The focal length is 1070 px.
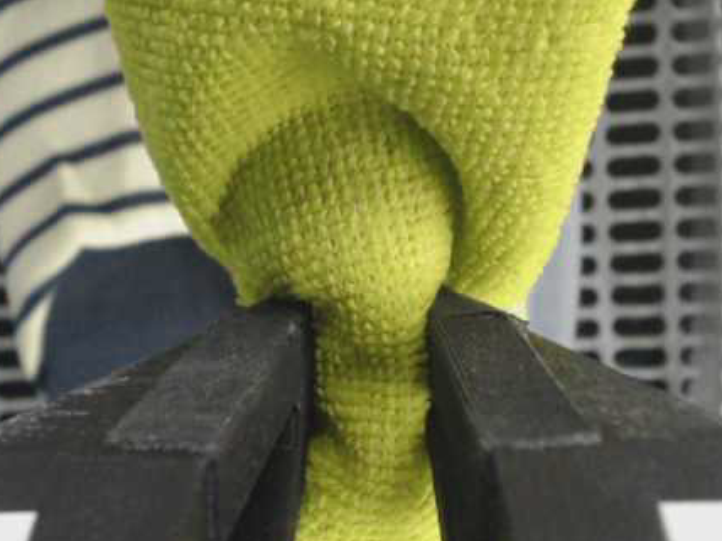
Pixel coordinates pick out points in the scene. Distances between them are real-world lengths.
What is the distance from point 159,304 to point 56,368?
3.8cm

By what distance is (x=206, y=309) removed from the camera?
12.39 inches

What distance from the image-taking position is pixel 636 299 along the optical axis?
441 mm

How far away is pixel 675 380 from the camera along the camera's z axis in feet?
1.43

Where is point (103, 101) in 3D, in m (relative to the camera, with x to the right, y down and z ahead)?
(-0.075, -0.049, 0.314)

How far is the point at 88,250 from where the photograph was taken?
0.32 meters

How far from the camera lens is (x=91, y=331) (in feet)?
1.04

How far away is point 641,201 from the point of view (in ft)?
1.42

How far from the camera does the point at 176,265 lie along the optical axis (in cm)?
31.6

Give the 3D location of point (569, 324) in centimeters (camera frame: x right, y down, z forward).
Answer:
(8.4, 2.2, 42.9)

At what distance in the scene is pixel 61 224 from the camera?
0.32 m

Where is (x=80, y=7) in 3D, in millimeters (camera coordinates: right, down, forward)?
(-82, -77, 313)

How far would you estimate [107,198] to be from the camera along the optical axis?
1.038ft
